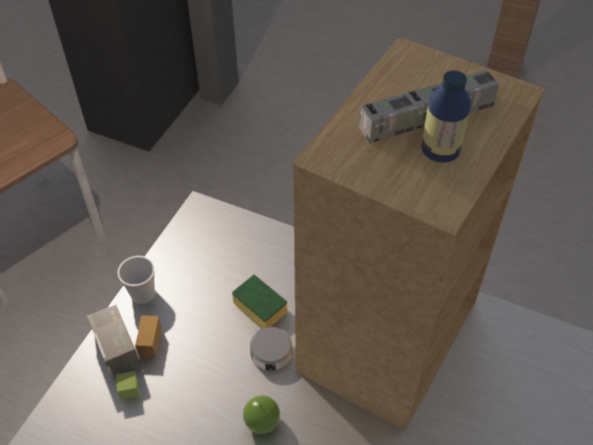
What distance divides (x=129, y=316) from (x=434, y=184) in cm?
82.1

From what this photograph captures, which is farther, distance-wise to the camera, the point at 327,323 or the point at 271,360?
the point at 271,360

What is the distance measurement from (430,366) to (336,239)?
0.510 meters

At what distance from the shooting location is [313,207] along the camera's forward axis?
1.089 metres

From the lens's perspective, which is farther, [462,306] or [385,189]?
[462,306]

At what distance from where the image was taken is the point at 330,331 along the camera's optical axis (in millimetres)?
1314

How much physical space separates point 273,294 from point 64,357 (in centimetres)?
100.4

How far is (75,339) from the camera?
232.7 centimetres

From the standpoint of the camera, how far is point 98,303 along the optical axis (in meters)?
2.409

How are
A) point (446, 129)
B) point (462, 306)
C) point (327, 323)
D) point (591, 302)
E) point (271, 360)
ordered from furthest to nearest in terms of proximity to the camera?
point (591, 302)
point (462, 306)
point (271, 360)
point (327, 323)
point (446, 129)

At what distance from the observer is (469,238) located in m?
1.209

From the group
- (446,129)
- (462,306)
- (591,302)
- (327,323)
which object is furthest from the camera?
(591,302)

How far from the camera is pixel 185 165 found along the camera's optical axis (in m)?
2.798

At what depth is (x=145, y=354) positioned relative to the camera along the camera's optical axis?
1.519 meters

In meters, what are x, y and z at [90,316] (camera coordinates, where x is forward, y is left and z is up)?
(1.507, 0.413, -0.188)

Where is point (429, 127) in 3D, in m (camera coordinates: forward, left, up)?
(1.015, -0.179, 0.127)

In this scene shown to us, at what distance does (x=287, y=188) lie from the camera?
8.924ft

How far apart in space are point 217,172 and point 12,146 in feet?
2.567

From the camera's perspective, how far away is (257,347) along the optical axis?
1499mm

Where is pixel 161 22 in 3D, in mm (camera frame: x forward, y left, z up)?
(2622, 468, 696)

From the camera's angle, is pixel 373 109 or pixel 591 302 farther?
pixel 591 302

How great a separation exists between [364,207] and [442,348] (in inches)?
23.82

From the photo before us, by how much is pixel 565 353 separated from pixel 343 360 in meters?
0.488
